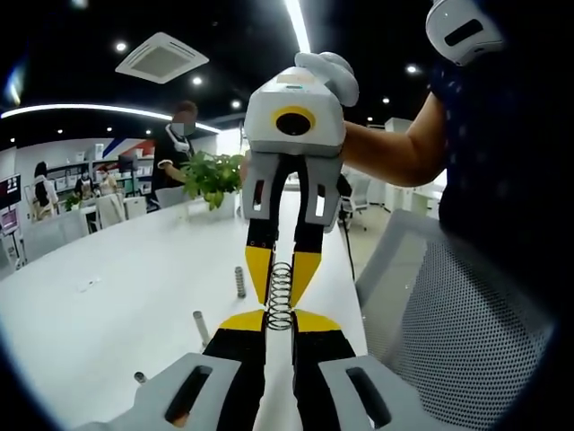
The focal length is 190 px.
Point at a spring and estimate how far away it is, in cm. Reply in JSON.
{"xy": [280, 293], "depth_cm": 14.3}
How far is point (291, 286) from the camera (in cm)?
13.8
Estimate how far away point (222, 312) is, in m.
0.270
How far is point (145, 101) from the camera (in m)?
2.611
